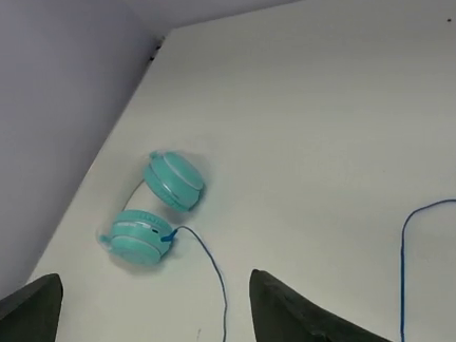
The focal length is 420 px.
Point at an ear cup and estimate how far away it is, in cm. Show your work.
Pixel: (171, 176)
Edges: (149, 156), (196, 202)
Apparent size = √((196 − 149)² + (202 − 156)²) = 66 px
Physical size ≈ 8.8 cm
Depth = focal length × physical size ÷ apparent size = 420 × 8.8 ÷ 66 = 56.0 cm
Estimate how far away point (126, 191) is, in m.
0.71
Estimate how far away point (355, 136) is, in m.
0.46
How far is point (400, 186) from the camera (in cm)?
39.9
